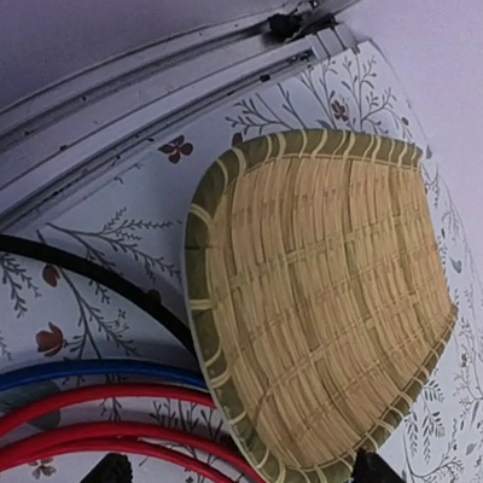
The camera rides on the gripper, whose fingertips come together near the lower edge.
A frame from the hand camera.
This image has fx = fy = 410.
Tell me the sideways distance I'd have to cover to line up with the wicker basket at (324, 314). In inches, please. Right by 1.7 inches.
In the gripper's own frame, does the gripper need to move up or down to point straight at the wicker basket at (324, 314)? Down.
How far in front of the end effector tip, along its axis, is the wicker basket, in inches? 4.9 inches.
